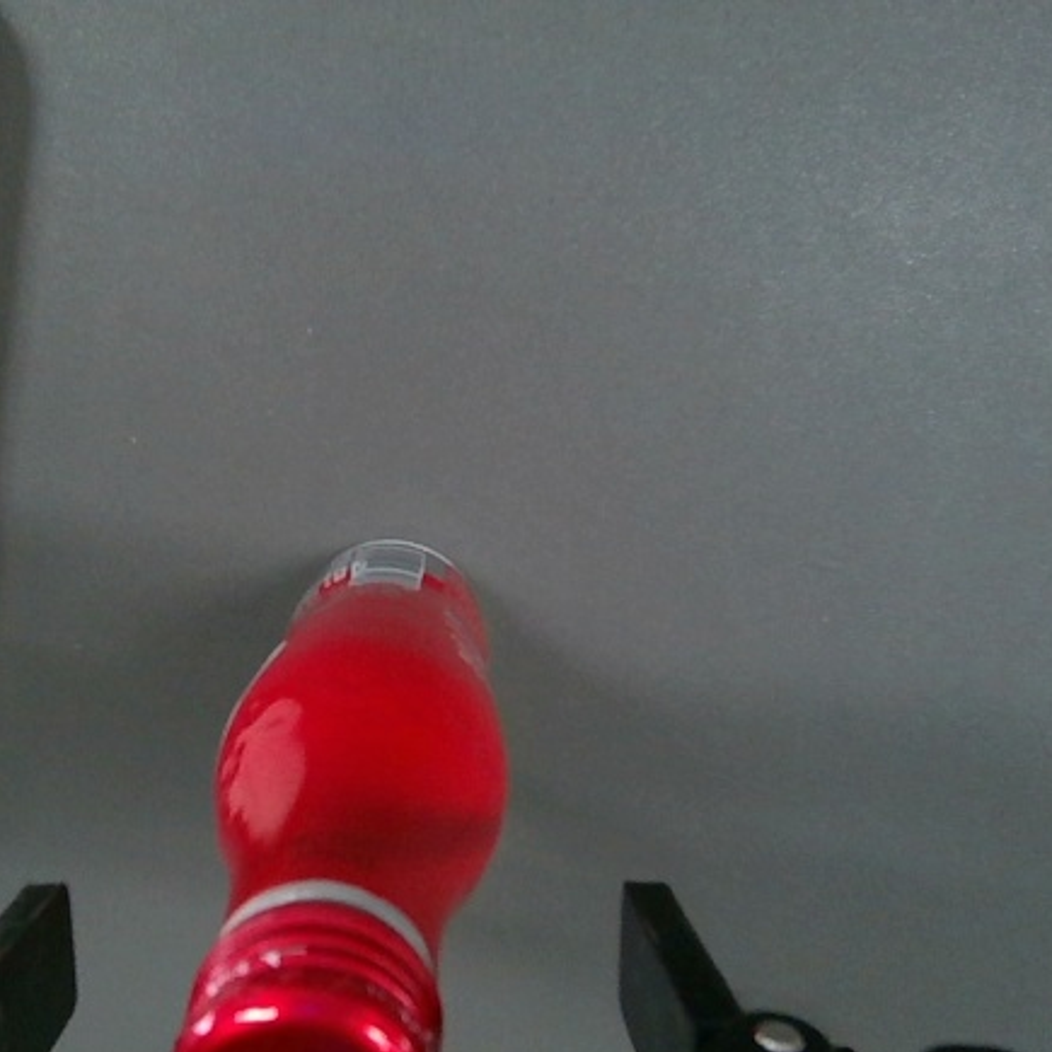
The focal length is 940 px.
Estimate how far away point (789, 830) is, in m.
0.291
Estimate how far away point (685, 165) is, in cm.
25.2
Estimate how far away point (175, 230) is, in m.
0.257
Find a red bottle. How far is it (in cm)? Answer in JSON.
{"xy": [361, 760], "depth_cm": 14.1}
